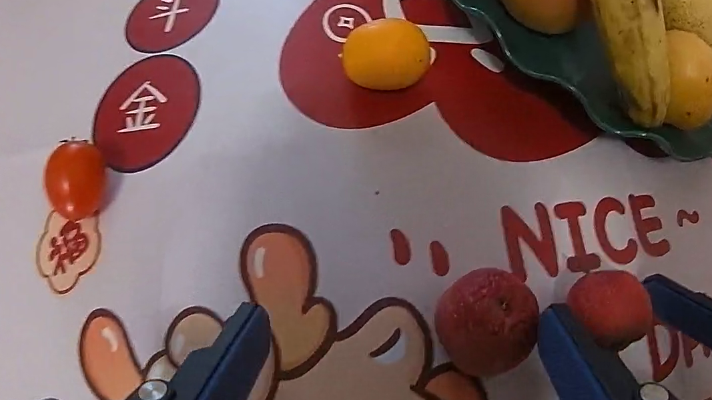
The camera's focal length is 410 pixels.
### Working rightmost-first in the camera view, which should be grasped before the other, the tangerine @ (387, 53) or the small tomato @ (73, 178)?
the tangerine

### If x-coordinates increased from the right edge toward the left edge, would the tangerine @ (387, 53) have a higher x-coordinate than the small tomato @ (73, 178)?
no

